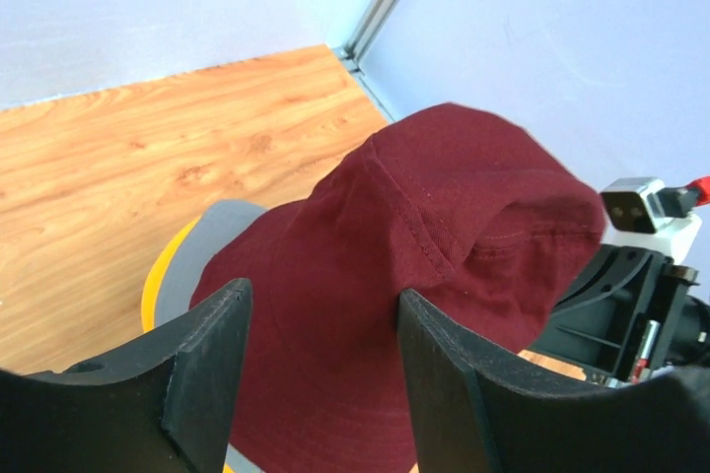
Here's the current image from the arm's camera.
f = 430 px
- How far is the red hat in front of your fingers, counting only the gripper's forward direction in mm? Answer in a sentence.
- The along-axis distance from the fingertips to the red hat works out to 20 mm.
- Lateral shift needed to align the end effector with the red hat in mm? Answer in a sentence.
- The left/right displacement of the red hat relative to the tool tip is 43 mm right.
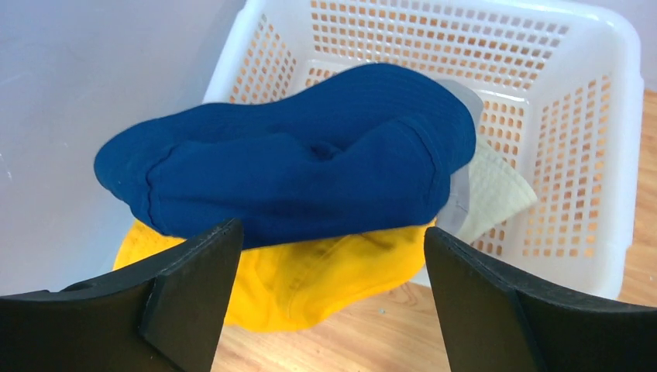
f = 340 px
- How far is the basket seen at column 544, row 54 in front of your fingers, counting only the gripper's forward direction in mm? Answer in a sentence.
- The along-axis distance from the fingertips to the basket works out to 234 mm.
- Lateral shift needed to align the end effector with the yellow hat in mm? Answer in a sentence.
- The left/right displacement of the yellow hat relative to the tool tip is 20 mm left.
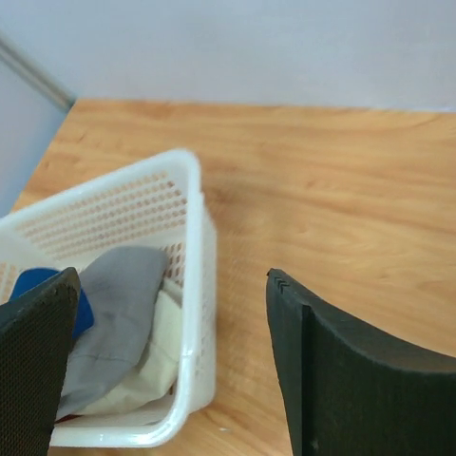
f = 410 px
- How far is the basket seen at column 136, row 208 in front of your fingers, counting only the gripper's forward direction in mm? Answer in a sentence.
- The along-axis distance from the fingertips to the basket works out to 238 mm.
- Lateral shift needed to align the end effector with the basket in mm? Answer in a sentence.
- The left/right displacement of the basket relative to the tool tip is 57 mm left.
